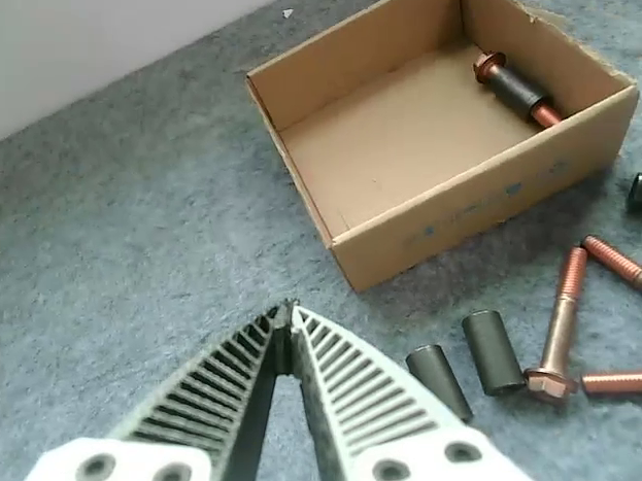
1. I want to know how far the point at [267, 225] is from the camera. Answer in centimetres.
About 29.7 cm
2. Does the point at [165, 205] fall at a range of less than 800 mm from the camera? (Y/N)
Y
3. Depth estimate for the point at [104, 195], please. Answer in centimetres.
About 36.5 cm
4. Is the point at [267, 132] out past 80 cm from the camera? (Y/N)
N
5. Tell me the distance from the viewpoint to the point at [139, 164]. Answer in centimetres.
About 37.0 cm
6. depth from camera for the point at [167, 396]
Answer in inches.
About 3.5 in
